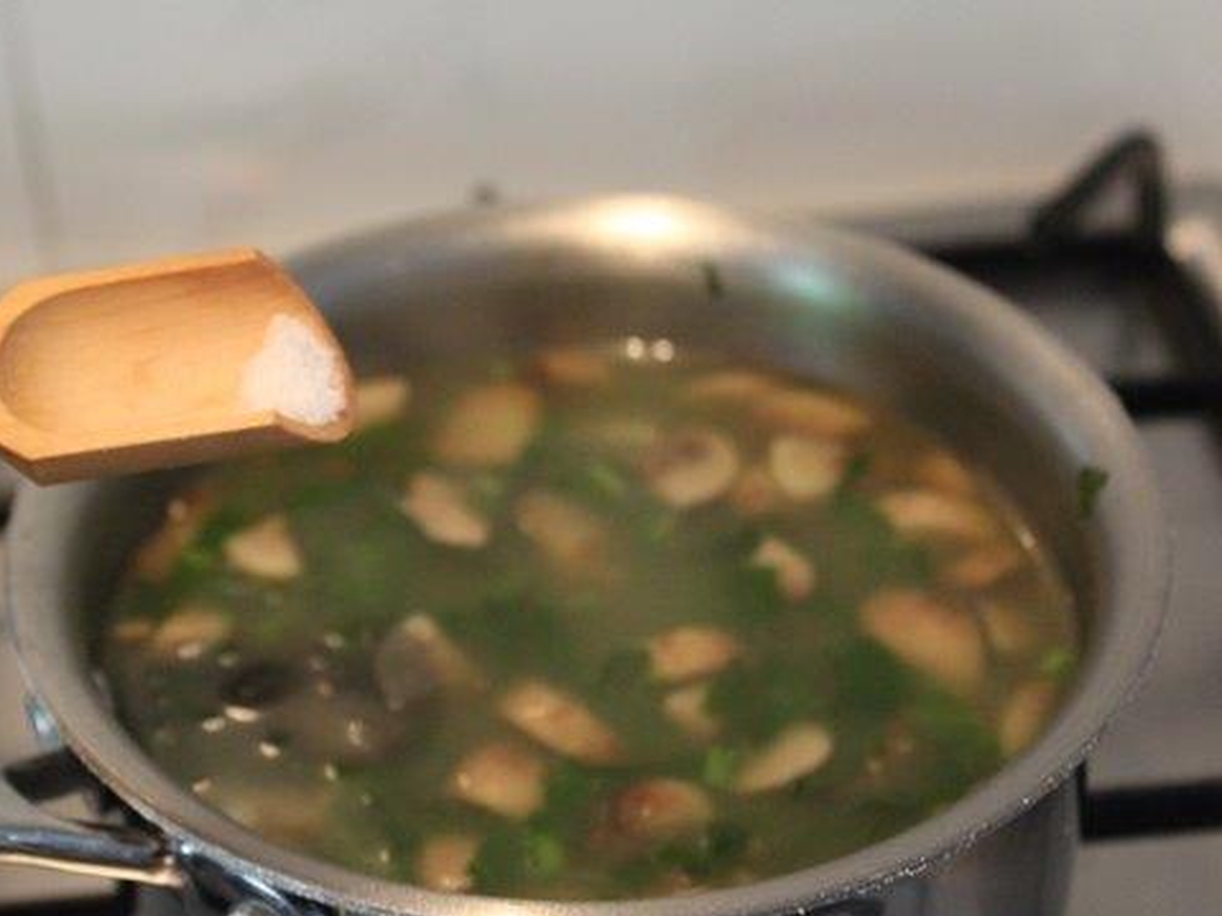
Q1. Tell me how far it is between the mushroom slice at (559, 723) and the wooden scoop at (149, 368).
(A) 14 centimetres (B) 9 centimetres (C) 23 centimetres (D) 5 centimetres
A1. (B) 9 centimetres

Q2. What is the distance between the camera and the mushroom slice at (559, 723)?
(A) 457 centimetres (B) 217 centimetres (C) 103 centimetres (D) 49 centimetres
A2. (D) 49 centimetres

Q3. Give me the range from the camera to the wooden scoop.
(A) 24 centimetres (B) 7 centimetres (C) 13 centimetres (D) 45 centimetres
A3. (D) 45 centimetres

Q4. What's the depth to the white salt?
(A) 28 centimetres (B) 45 centimetres
A4. (B) 45 centimetres

